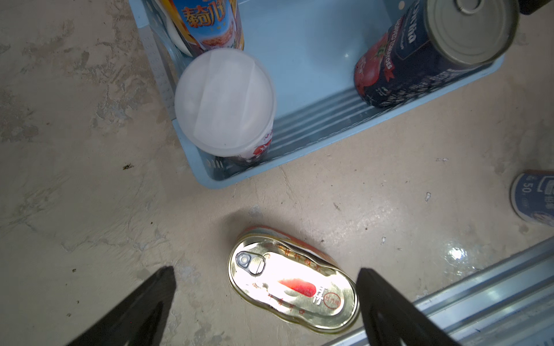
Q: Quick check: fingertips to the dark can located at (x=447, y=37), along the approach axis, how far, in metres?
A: 0.102
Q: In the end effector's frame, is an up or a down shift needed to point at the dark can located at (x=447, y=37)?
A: up
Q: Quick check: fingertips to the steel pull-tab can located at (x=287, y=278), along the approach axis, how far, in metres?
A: 0.069
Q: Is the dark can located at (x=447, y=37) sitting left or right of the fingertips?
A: right
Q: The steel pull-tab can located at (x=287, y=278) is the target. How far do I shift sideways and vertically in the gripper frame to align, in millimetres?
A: right: 20, down: 98
